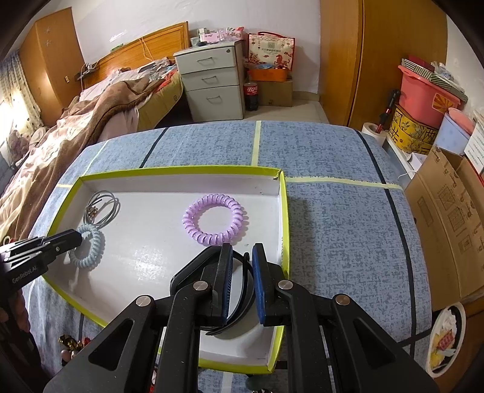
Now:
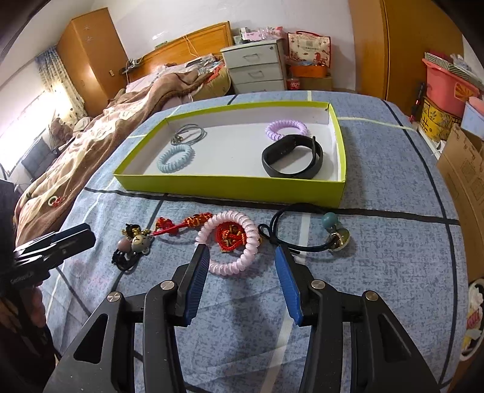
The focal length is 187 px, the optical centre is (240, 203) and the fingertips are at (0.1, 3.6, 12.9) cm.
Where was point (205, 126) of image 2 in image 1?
[122, 192]
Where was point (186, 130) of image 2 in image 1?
[100, 199]
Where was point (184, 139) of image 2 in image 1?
[97, 214]
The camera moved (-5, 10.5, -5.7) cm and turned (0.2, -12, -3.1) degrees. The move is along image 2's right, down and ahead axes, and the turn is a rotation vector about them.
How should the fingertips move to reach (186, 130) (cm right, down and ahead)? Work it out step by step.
Match in image 1: (100, 199)
Lens distortion: significant, but it mostly cancels in the depth
Corrected for the turn = (100, 199) rotated by (-0.2, 12, 3.1) degrees = (154, 194)
Parallax in y = 194 - 130 = 64 px
Pixels from centre = 194 - 203 = -9 px
Depth = (focal length * move down - pixels from centre * move ahead) / parallax = (187 * 10.5 - (-9) * (-5.7)) / 64 = (1963.5 - 51.3) / 64 = 1912.2 / 64 = 29.9 cm
Right of the camera ~ -9.4 cm
Down from the camera ~ -12.7 cm
From the fingertips = (right, down, depth) - fingertips = (-9.4, -12.7, 29.9) - (0.1, 3.6, 12.9) = (-9.5, -16.3, 17.0) cm
Between the fingers? no
